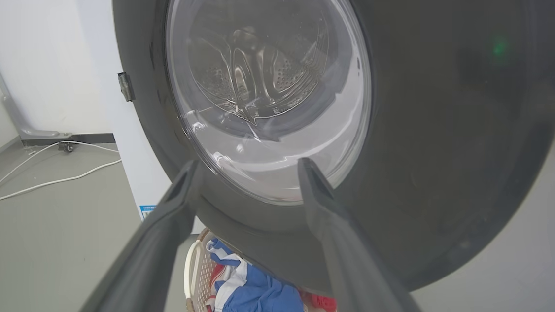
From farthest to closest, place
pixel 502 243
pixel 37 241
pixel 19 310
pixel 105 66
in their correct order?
1. pixel 502 243
2. pixel 37 241
3. pixel 19 310
4. pixel 105 66

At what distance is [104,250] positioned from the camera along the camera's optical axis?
0.62 metres

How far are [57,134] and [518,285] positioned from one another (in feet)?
5.52

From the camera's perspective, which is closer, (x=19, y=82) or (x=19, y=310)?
(x=19, y=310)

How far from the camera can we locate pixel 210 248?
50.6 centimetres

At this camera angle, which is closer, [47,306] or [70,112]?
[47,306]

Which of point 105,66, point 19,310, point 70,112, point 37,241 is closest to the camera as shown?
point 105,66

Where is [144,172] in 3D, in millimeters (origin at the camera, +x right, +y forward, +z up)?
(-295, 513, -36)

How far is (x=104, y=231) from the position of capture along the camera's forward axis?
2.187 ft

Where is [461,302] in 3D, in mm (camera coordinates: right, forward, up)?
(430, 579, -344)

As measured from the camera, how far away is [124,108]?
427mm

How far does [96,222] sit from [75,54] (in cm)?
64.9

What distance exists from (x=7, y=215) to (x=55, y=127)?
450mm

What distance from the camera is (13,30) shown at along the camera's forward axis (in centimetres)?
75.1

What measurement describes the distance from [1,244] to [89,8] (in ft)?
2.41

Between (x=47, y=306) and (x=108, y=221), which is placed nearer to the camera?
(x=47, y=306)

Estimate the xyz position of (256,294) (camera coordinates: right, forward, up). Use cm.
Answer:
(-4.0, 45.5, -26.1)

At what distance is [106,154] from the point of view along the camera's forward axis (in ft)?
3.27

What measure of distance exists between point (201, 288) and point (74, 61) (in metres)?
0.97

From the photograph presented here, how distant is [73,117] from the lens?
3.190 ft

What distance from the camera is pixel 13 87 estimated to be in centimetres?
85.5

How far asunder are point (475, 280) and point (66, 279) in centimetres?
102.3

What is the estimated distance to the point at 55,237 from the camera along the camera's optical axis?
636mm
